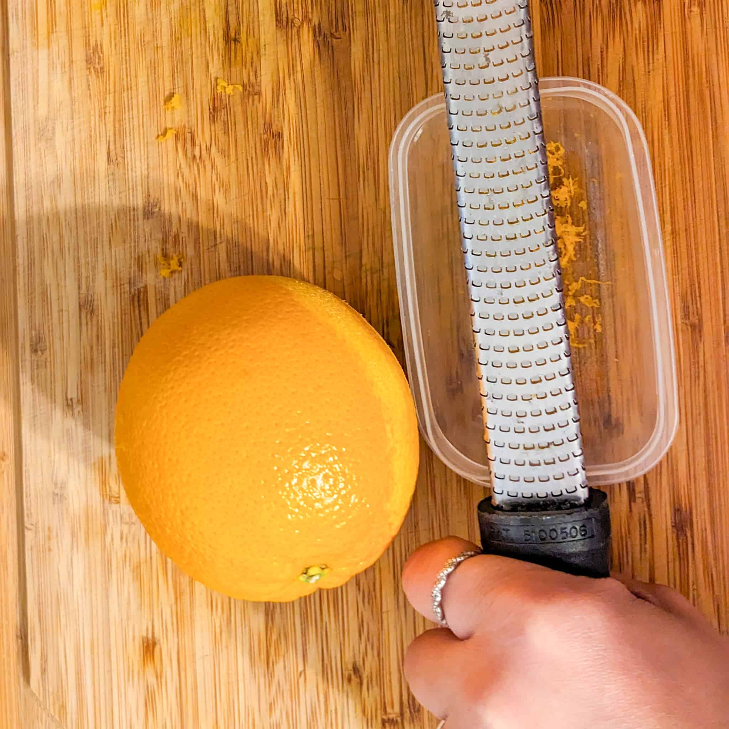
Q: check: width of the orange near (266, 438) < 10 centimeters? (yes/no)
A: Yes
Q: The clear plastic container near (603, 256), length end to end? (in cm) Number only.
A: 12.6
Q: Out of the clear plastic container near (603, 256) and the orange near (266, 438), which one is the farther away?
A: clear plastic container
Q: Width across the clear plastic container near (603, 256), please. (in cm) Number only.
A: 8.0
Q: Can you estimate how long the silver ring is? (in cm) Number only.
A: 1.9
